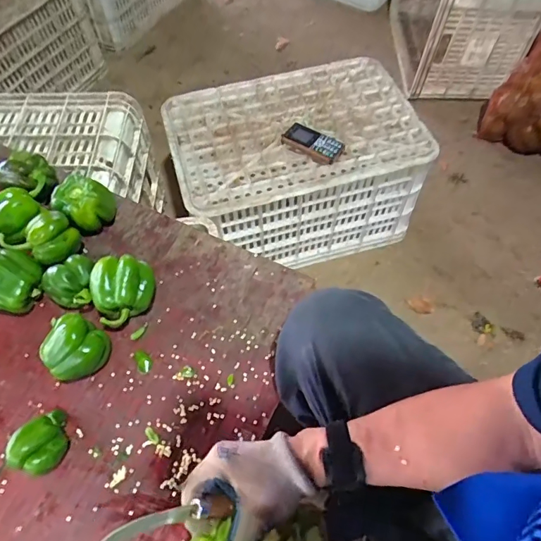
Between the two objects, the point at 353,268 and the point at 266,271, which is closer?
the point at 266,271

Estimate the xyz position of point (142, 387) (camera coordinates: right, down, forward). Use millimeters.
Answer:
(-165, 151, 549)

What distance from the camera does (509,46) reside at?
3.579 ft

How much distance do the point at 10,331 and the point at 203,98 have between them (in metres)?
0.59

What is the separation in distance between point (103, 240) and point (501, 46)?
1098mm

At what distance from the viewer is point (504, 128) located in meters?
1.14

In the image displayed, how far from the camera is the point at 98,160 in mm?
757

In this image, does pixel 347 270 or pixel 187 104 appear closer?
pixel 187 104

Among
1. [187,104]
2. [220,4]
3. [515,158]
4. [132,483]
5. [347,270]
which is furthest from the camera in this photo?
[220,4]

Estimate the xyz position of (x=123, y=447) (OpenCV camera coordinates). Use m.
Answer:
(-0.177, 0.214, 0.512)

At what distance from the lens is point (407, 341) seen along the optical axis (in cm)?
45.6

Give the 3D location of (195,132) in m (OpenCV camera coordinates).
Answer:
(-0.154, -0.283, 0.873)

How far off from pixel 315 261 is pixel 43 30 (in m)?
0.96

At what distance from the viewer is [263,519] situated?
0.36 meters

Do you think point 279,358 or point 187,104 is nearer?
point 279,358

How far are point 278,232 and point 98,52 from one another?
961 millimetres

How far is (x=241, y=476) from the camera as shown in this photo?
0.38 m

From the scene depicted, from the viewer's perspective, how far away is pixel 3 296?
0.55 m

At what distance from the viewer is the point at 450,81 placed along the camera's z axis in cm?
117.7

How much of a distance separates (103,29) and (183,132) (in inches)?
31.81

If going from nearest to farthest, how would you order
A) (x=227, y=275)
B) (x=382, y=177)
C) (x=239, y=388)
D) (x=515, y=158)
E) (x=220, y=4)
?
(x=239, y=388) → (x=227, y=275) → (x=382, y=177) → (x=515, y=158) → (x=220, y=4)

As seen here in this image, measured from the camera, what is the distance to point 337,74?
93.7cm
